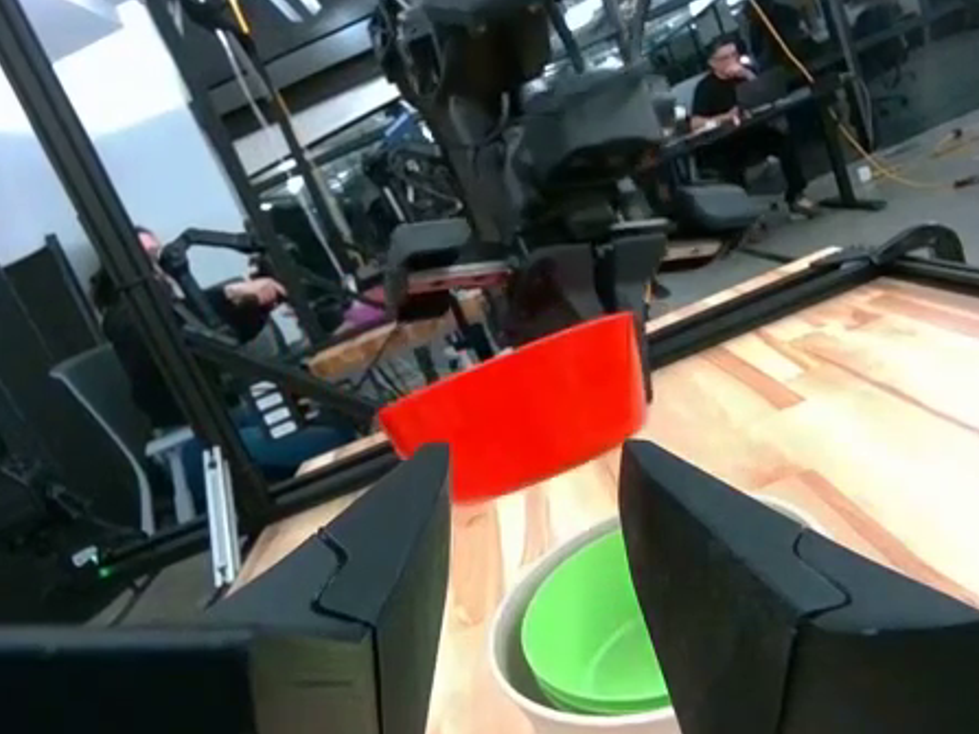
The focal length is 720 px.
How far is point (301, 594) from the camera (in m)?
0.06
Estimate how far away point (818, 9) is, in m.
3.85
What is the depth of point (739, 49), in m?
3.77
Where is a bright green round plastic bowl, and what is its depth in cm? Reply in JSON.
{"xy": [588, 651], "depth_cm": 33.6}
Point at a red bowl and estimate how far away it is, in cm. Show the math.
Location: (539, 408)
Edge pixels: (500, 355), (549, 477)
Size in pixels = √((549 - 500)² + (477 - 355)²) = 131 px
Actual size ≈ 4.6 cm
Depth = focal length × actual size / size in pixels = 720 × 4.6 / 131 = 25.3 cm
